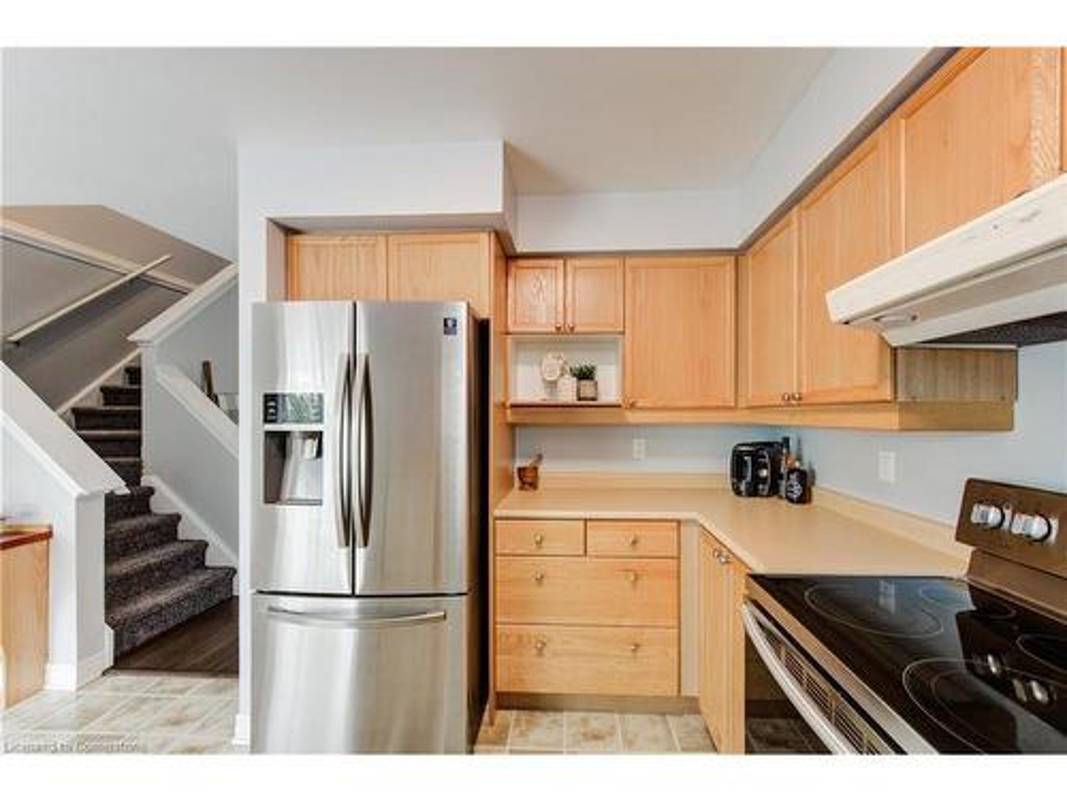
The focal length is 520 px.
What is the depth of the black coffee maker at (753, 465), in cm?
264.5
